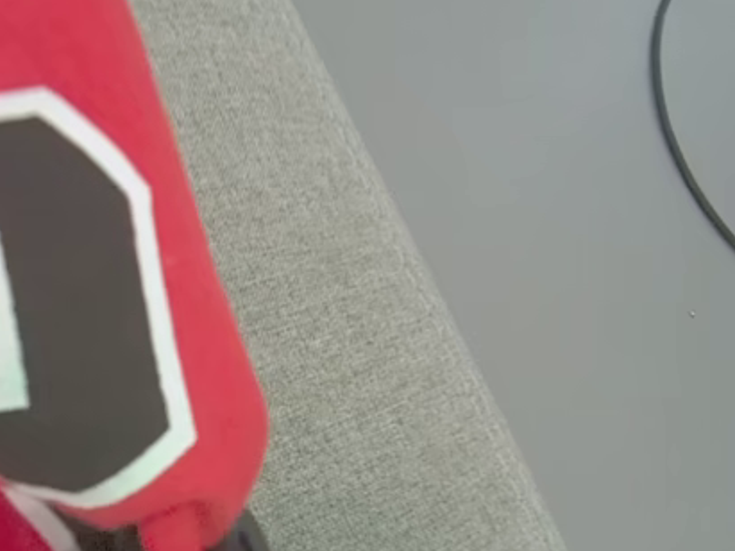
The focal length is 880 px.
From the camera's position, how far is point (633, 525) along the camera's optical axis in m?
0.438

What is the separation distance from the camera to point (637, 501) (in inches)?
17.34

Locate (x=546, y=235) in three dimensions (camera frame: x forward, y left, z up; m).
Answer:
(0.476, -0.084, 0.018)

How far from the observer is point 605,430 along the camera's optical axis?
44.5cm

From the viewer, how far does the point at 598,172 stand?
503mm

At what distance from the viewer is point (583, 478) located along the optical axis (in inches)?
17.00

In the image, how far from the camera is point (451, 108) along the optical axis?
19.26 inches

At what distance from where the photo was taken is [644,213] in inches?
19.80

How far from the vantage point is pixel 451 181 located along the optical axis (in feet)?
1.550

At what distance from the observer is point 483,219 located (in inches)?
18.45
